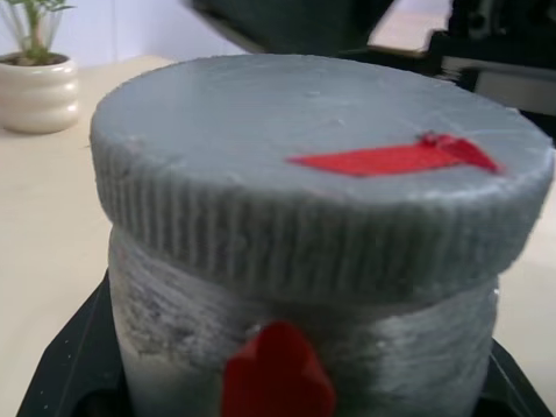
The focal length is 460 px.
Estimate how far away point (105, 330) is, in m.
0.068
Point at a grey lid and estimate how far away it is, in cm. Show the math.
Location: (241, 237)
Opposite edges: (91, 149), (540, 209)
Size in the image = sqrt((540 - 91)^2 + (209 - 149)^2) = 453 px
Real size ≈ 5.7 cm
Distance = focal length * real size / size in the image = 460 * 5.7 / 453 = 5.8 cm
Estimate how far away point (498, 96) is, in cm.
11.1
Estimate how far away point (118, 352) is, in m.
0.065
